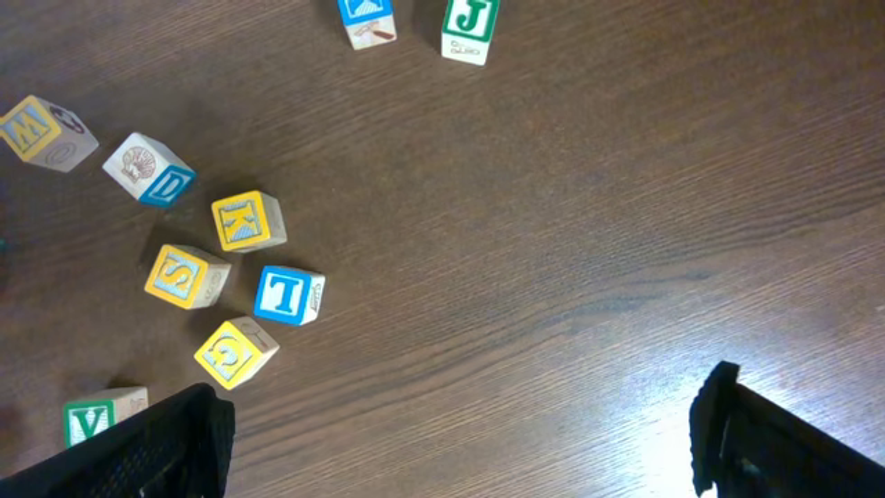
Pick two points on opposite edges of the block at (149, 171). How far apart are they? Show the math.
True span ≈ 3.4 cm
Edges: (130, 193), (168, 150)
Span in the image = √((168 − 130)² + (193 − 150)²) = 57 px
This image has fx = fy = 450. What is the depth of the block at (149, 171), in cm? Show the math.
Distance from the camera = focal length × true span ÷ span in the image = 450 × 3.4 ÷ 57 = 26.8 cm
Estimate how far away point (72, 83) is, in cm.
30.4
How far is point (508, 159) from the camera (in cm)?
29.9
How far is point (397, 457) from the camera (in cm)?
29.0
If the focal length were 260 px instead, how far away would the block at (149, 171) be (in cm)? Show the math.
Distance from the camera = focal length × true span ÷ span in the image = 260 × 3.4 ÷ 57 = 15.5 cm
